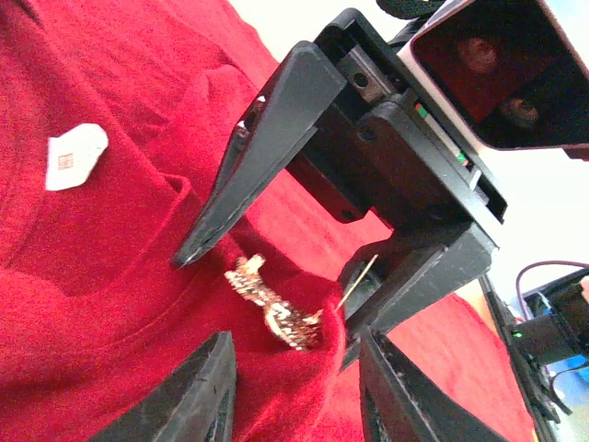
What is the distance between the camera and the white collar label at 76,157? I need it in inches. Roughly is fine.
Maybe 6 inches.
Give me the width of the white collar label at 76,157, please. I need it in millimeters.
Around 18 millimeters across.
